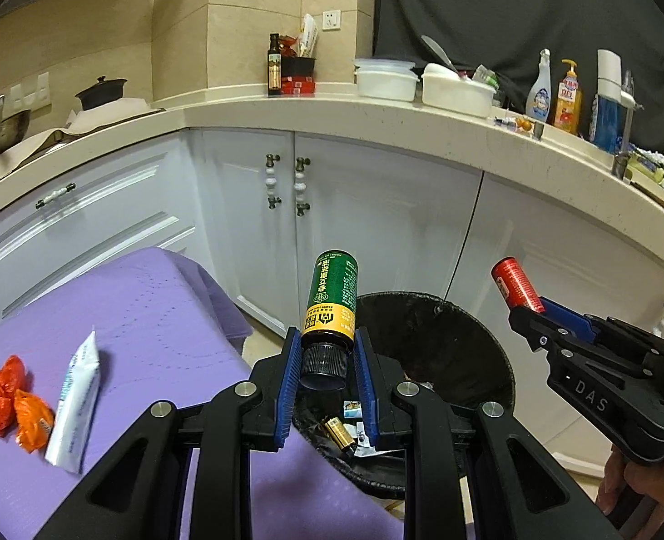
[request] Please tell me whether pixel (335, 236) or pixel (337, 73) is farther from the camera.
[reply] pixel (337, 73)
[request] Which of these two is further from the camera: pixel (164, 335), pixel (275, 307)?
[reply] pixel (275, 307)
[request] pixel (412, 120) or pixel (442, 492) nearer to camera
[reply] pixel (442, 492)
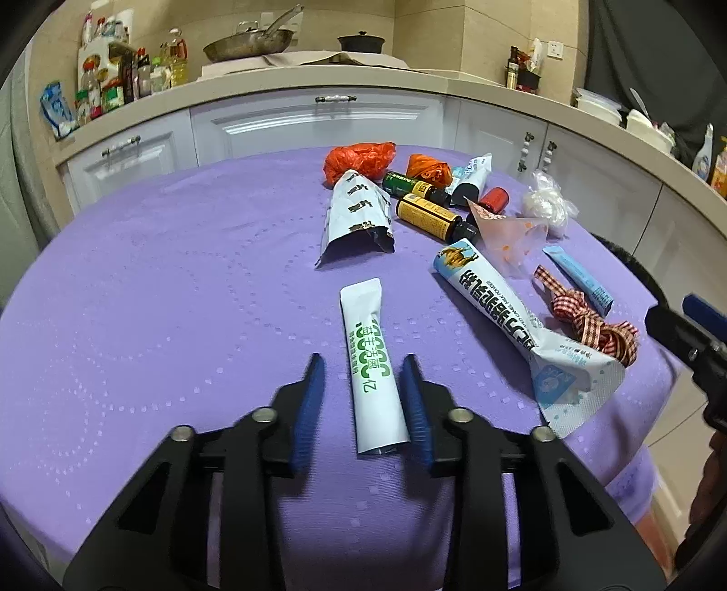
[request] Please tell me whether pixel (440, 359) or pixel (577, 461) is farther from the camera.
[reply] pixel (440, 359)
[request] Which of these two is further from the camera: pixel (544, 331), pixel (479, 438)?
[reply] pixel (544, 331)
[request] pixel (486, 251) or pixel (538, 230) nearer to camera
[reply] pixel (538, 230)
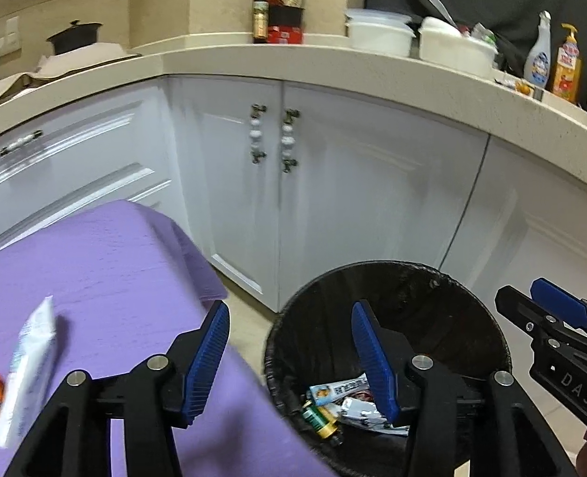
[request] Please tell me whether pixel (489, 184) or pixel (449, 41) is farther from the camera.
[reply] pixel (449, 41)
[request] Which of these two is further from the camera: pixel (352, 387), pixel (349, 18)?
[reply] pixel (349, 18)
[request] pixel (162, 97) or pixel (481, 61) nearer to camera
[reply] pixel (481, 61)
